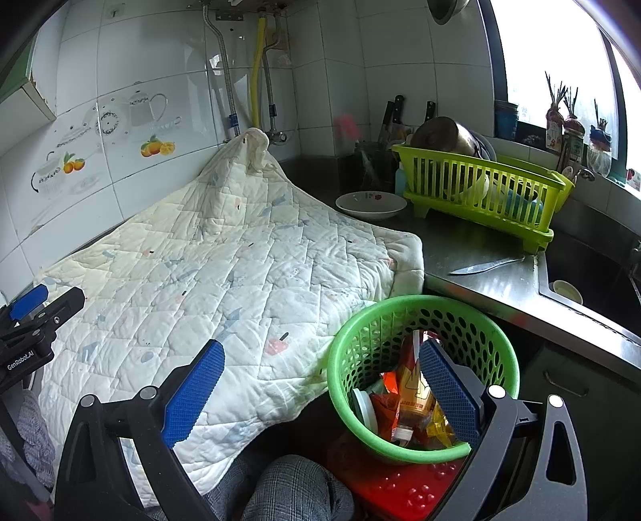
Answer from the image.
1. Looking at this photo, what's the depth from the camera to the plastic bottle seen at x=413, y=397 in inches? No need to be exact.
12
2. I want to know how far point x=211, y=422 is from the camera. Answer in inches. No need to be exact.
9
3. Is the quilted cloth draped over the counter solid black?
No, it's whitish with a small pattern.
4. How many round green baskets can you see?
One
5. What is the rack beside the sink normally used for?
It is used to hold washed dishes while they drain and dry.
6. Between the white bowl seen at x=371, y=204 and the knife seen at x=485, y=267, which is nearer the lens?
knife
